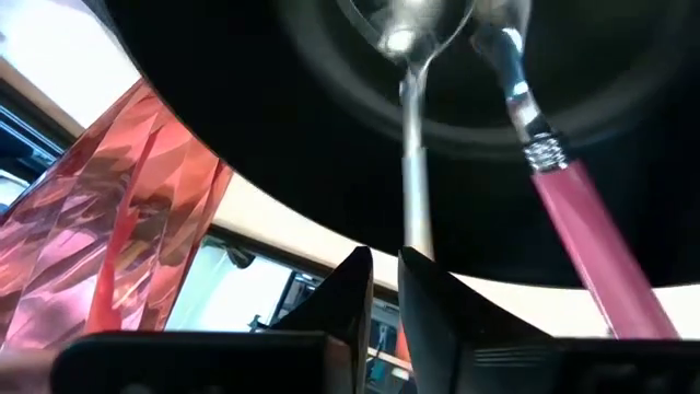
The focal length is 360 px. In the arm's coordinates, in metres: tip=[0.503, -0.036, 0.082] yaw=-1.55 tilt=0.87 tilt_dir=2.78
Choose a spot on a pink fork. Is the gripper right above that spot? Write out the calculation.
Pink fork: at (596, 252)
Spot straight below the gripper: (468, 61)
Error right in the picture ≈ 0.056 m
Error up in the picture ≈ 0.007 m, after correcting for the viewing angle (in raw pixels, the point is below the landing spot)
Picture right, in the arm's axes = (cos(yaw), sin(yaw)) = (cos(-1.55), sin(-1.55)) = (0.021, -1.000)
Picture up, in the arm's axes = (-sin(yaw), cos(yaw)) = (1.000, 0.021)
Move = error right * picture right + error up * picture up = 0.056 * (0.021, -1.000) + 0.007 * (1.000, 0.021) = (0.008, -0.056) m
Target = tip + move = (0.503, -0.036) + (0.008, -0.056) = (0.511, -0.092) m
Length of the move = sqrt(0.008^2 + (-0.056)^2) = 0.057 m
Lined up (within 0.02 m)? 0.057 >= 0.02, so no
